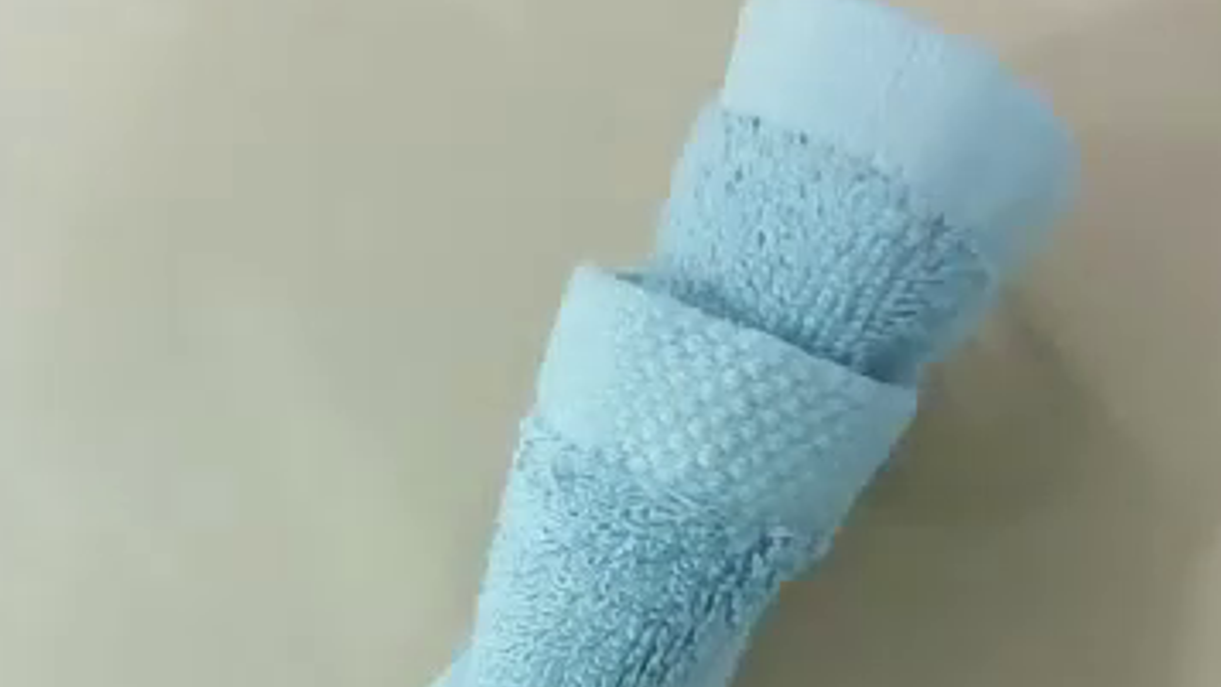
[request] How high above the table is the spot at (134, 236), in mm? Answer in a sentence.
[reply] Its height is 0 millimeters.
